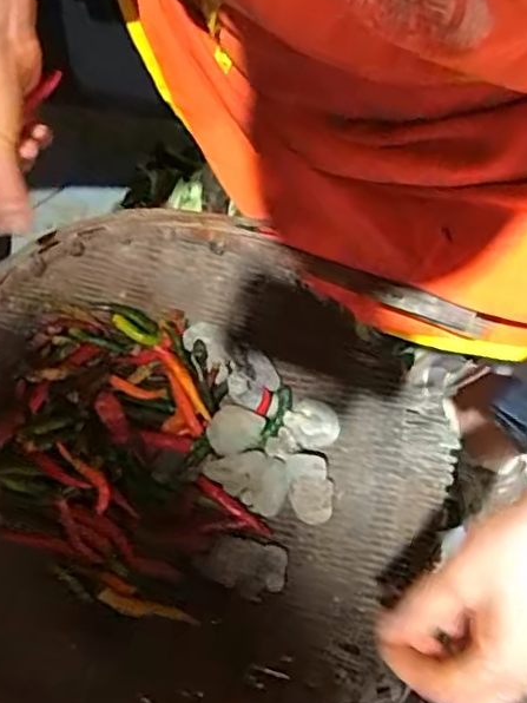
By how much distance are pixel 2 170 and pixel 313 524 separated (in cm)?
29.4

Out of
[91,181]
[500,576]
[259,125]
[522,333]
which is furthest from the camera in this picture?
[91,181]

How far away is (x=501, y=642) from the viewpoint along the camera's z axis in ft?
1.003

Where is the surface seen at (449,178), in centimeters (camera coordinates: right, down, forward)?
(11.0, -10.2, 41.1)

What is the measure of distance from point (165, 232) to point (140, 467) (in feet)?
0.536

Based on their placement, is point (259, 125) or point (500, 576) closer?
point (500, 576)

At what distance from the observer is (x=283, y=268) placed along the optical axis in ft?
1.540

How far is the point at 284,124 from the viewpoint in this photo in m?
0.419

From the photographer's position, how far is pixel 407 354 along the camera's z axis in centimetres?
77.2

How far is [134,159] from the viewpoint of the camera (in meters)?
0.792

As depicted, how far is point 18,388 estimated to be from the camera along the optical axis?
18.60 inches

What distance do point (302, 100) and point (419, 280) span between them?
0.131 meters

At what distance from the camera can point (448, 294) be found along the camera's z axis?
0.436 metres

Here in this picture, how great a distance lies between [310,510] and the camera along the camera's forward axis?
472 mm

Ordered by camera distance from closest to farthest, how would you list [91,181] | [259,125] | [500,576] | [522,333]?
[500,576] < [259,125] < [522,333] < [91,181]

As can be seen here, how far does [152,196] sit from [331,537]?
0.468 meters

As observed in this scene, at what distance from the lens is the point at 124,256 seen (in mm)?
487

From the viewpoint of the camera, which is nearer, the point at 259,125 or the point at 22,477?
the point at 259,125

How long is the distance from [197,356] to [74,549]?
152 mm

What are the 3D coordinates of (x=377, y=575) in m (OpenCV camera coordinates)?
(0.076, 0.149, 0.462)

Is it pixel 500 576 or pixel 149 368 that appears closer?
pixel 500 576

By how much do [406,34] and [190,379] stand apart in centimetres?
27.8

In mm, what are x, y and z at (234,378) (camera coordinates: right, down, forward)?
(-20, 18, 468)
